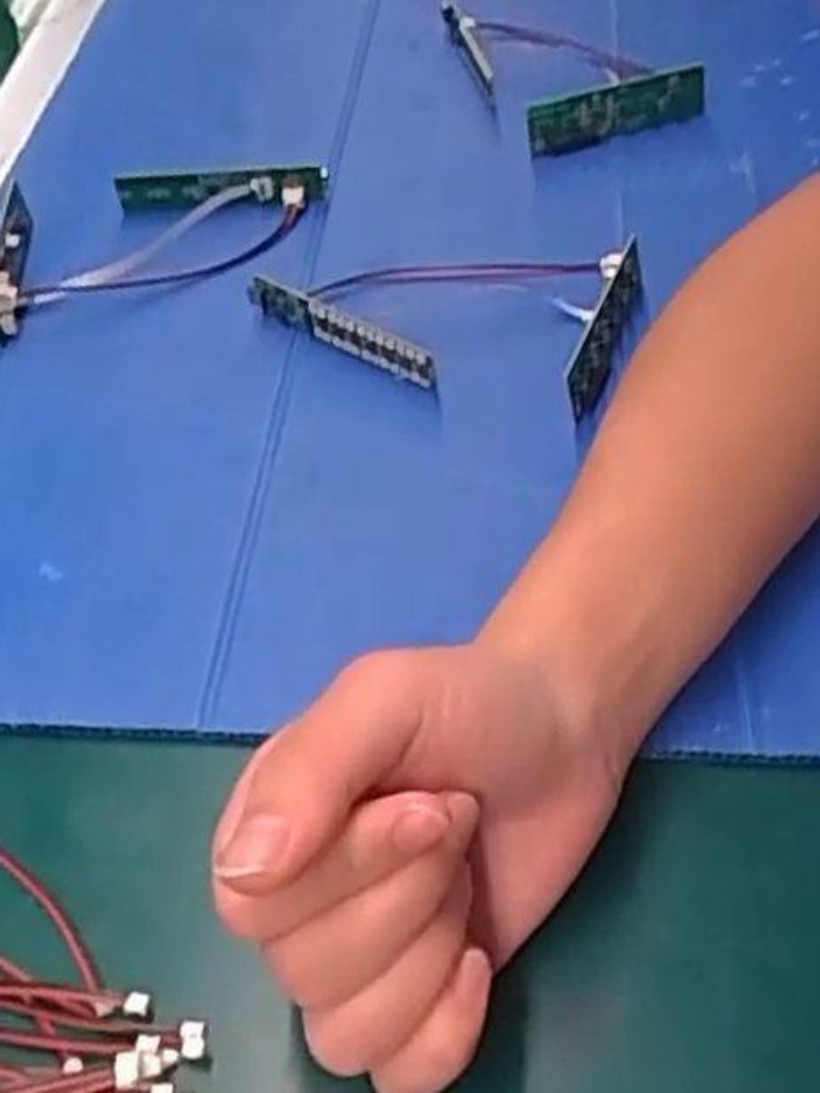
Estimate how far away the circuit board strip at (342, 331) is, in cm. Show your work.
Edges: (249, 287), (436, 375)
Real size: about 7.4 cm
Size in the image = sqrt((436 - 249)^2 + (375 - 287)^2) = 207 px
Focal length: about 1240 px
Distance from the camera = focal length * real size / size in the image = 1240 * 7.4 / 207 = 44.3 cm
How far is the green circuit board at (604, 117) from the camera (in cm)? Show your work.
Edges: (528, 134), (704, 86)
Real size: about 8.0 cm
Size in the image = sqrt((704 - 528)^2 + (134 - 86)^2) = 182 px
Distance from the camera = focal length * real size / size in the image = 1240 * 8.0 / 182 = 54.5 cm
